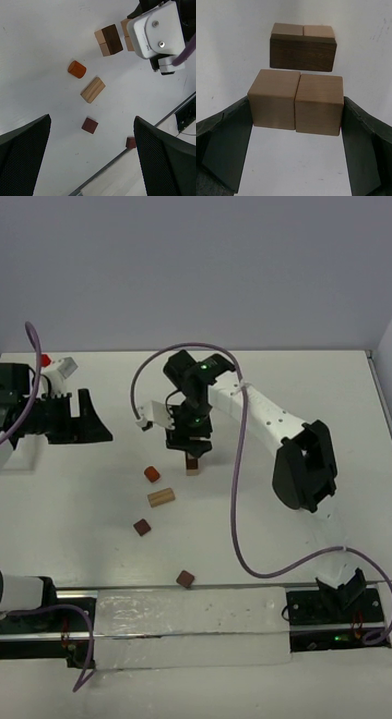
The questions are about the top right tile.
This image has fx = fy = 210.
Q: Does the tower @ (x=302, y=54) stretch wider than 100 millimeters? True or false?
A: false
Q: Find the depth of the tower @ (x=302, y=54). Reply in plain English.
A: Seen from the camera, the tower @ (x=302, y=54) lies at a depth of 19 centimeters.
